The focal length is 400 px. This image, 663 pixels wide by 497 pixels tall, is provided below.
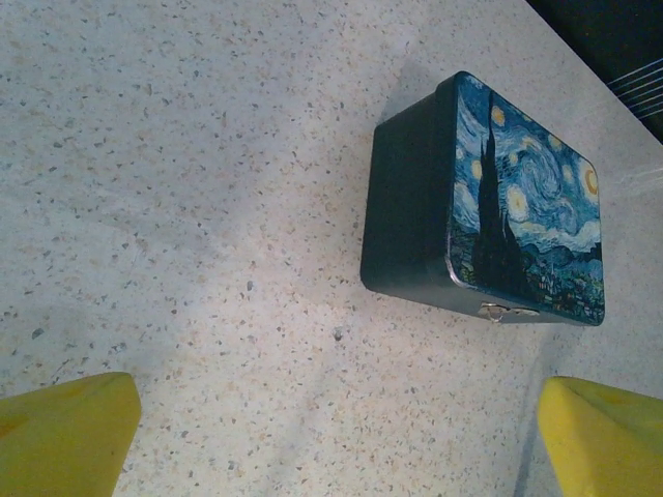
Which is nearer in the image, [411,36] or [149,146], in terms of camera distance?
[149,146]

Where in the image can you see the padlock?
(496,309)

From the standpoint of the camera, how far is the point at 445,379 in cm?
29.3

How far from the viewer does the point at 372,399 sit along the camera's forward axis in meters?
0.253

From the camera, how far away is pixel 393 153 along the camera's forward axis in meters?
0.264

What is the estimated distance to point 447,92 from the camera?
0.762ft

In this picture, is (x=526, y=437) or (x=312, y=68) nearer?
(x=312, y=68)

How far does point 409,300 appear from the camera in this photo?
11.21 inches

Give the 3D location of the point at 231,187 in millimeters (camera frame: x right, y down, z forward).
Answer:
(-55, -33, 222)

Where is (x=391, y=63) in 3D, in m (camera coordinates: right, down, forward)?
(0.047, -0.144, 0.314)

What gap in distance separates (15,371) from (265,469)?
12.3 centimetres

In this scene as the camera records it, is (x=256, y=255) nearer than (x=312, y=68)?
Yes

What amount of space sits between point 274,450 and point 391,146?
0.646 feet

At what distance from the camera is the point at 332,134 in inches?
10.58

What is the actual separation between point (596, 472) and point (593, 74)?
0.639 m

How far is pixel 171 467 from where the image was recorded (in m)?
0.183

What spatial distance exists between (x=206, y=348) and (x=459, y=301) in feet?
0.506

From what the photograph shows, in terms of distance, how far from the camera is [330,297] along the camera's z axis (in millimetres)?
247
